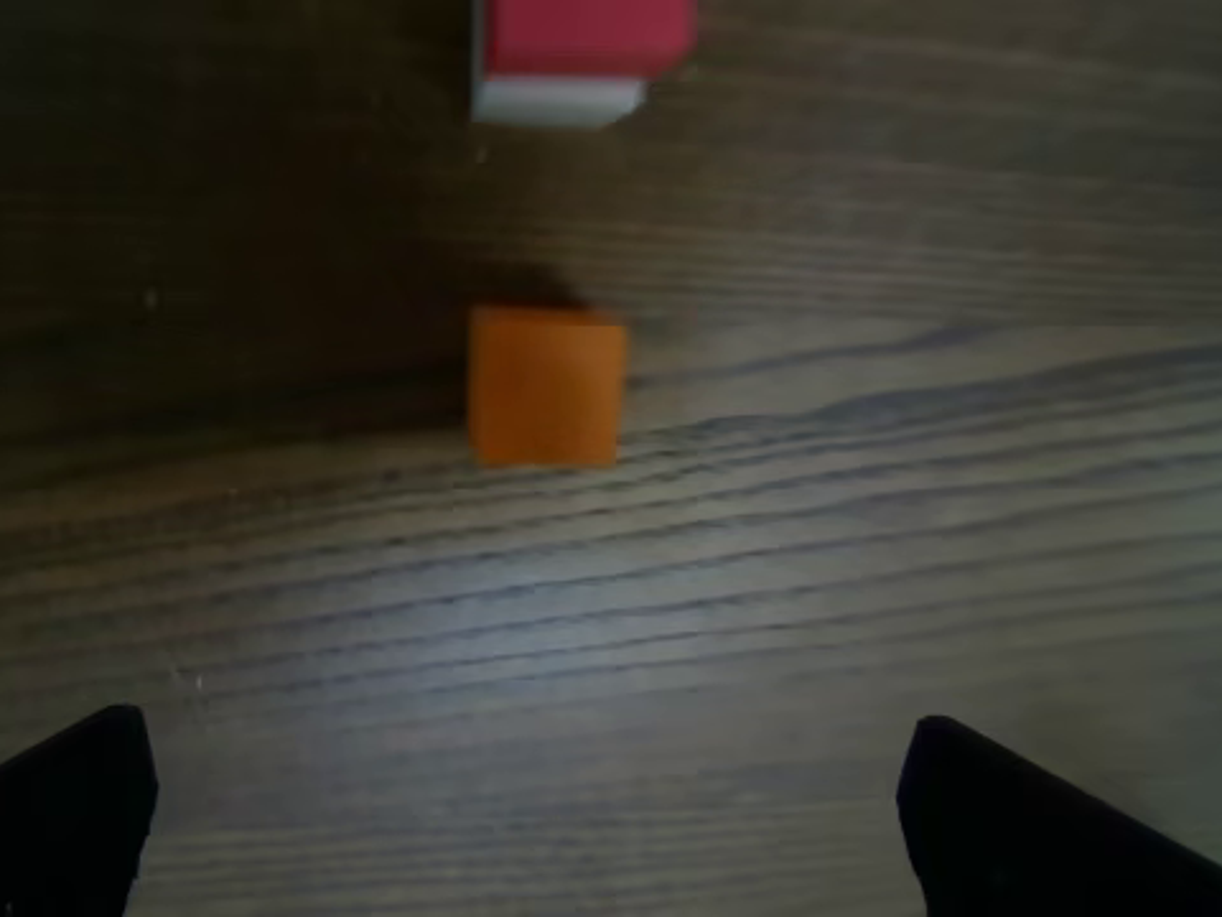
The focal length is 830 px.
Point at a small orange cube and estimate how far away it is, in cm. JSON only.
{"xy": [548, 390], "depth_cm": 14.5}
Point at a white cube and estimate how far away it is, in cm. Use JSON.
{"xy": [556, 105], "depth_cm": 14.1}
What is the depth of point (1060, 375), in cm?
18.6
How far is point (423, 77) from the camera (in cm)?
15.2
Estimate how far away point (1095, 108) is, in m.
0.170
